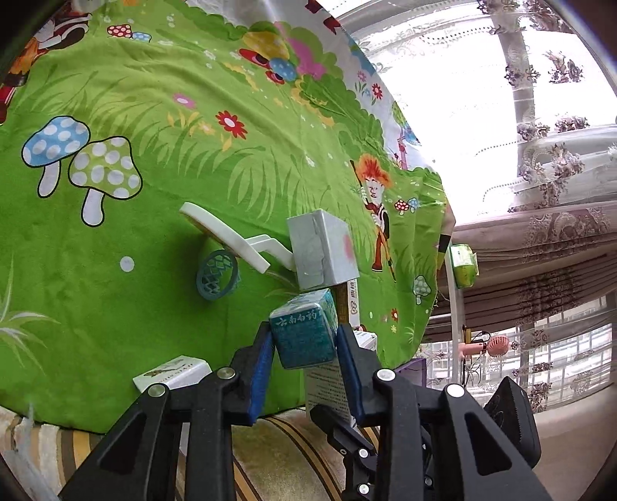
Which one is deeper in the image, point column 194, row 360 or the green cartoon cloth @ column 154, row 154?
green cartoon cloth @ column 154, row 154
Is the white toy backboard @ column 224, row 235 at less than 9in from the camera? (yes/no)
yes
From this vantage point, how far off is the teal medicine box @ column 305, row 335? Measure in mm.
112
